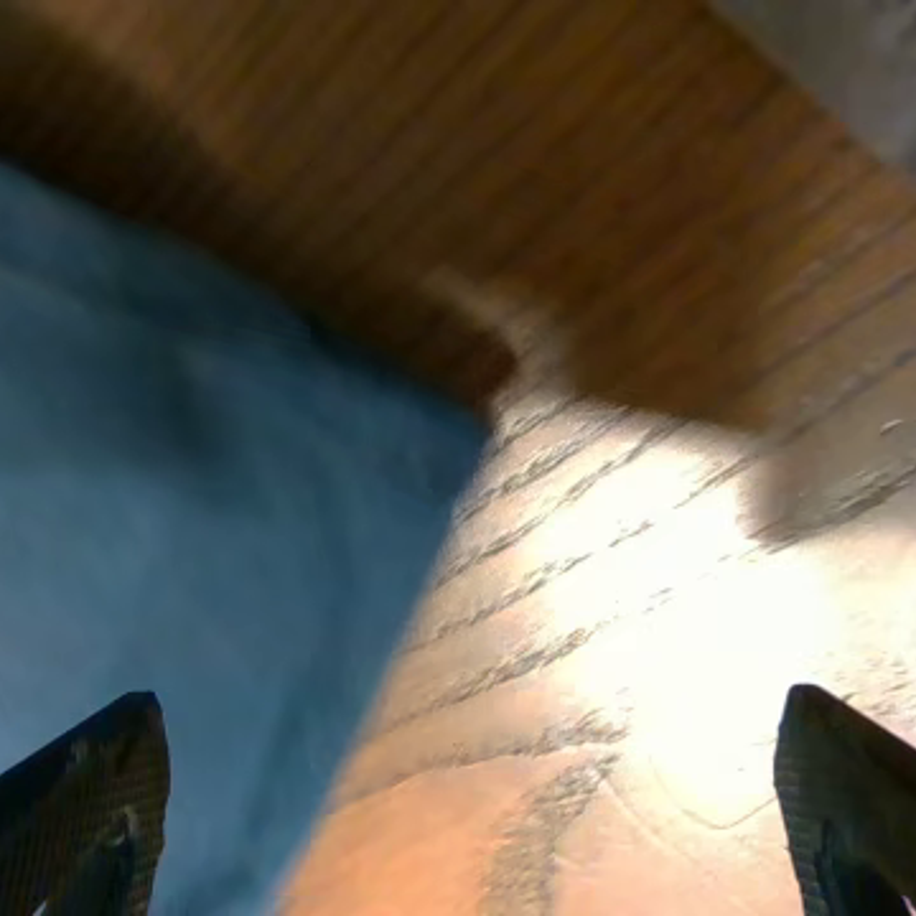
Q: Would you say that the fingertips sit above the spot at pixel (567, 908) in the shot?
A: Yes
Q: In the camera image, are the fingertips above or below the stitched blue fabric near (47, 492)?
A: Below
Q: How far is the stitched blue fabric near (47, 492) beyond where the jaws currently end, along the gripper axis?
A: About 0.052m
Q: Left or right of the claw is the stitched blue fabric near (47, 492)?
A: Left
